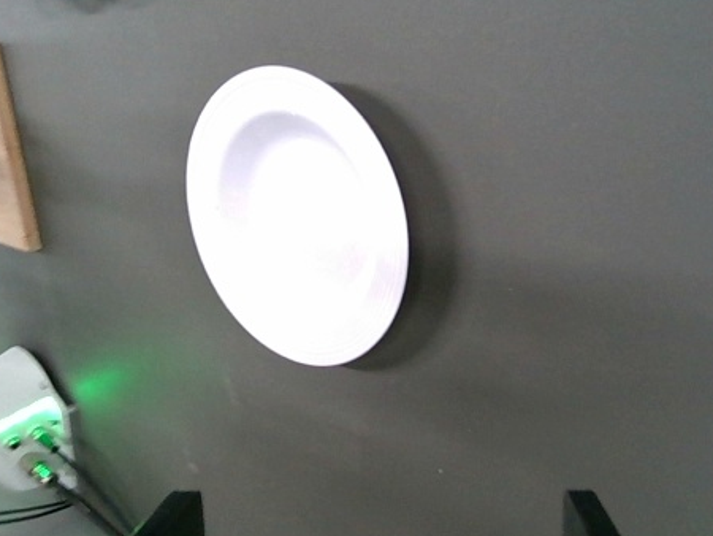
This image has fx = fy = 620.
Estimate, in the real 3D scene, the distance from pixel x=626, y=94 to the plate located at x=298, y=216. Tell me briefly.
Straight-line distance, pixel x=626, y=94 to the plate located at x=298, y=216: 25.6 cm.

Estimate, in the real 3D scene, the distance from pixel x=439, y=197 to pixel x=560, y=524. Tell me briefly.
Straight-line distance, pixel x=439, y=197 to pixel x=560, y=524: 24.1 cm.

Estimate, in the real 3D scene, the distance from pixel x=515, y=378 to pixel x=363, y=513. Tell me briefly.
Straight-line distance, pixel x=515, y=378 to pixel x=363, y=513: 22.2 cm.

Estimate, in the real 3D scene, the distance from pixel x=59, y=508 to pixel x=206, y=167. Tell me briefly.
Straight-line distance, pixel x=59, y=508 to pixel x=206, y=167: 68.6 cm.

